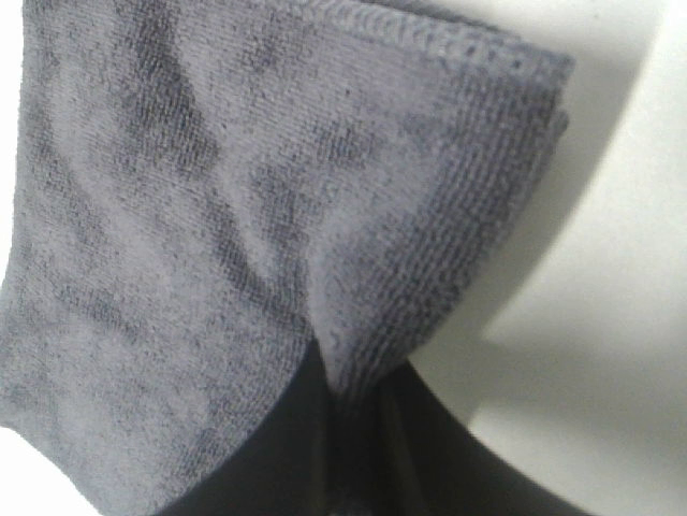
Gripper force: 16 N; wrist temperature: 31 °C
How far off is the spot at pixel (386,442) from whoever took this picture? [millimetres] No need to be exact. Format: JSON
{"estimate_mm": 83}
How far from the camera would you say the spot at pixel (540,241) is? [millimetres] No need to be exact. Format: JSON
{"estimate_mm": 125}
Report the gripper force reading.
The gripper force is 16 N.
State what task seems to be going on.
The gripper seems to be picking up or moving a piece of fabric, perhaps to fold it.
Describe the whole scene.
A soft grey cloth with a stitched edge fills much of the view, bunched into folds. Dark gripper fingertips meet it at the bottom of the picture. The surface behind it is pale and plain, with a soft shadow to the right.
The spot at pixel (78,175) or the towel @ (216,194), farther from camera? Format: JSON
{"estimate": "spot at pixel (78,175)"}
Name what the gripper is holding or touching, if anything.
A grey cloth
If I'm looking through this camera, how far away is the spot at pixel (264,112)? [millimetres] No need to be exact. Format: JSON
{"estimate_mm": 124}
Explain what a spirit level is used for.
A spirit level is used to check whether a surface is perfectly horizontal or vertical.
